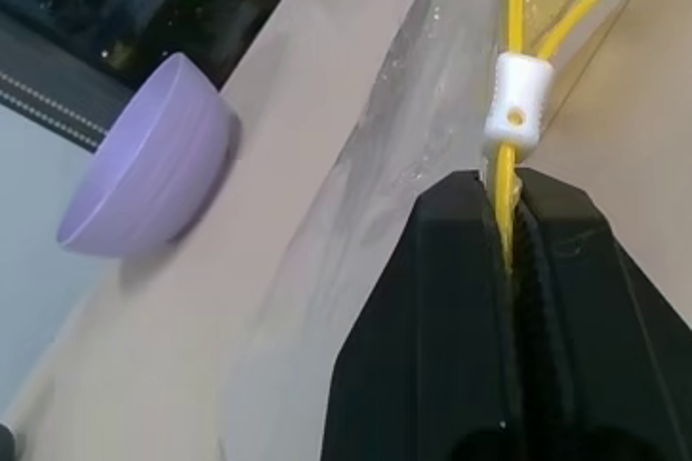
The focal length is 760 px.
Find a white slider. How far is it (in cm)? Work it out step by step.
Location: (519, 94)
Opposite edges: (509, 142), (527, 55)
Apparent size = √((527 - 509)² + (142 - 55)²) = 89 px
True size ≈ 1.1 cm
Depth = focal length × true size / apparent size = 760 × 1.1 / 89 = 9.4 cm
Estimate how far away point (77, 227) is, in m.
0.41
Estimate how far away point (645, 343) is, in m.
0.07
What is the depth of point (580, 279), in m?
0.07
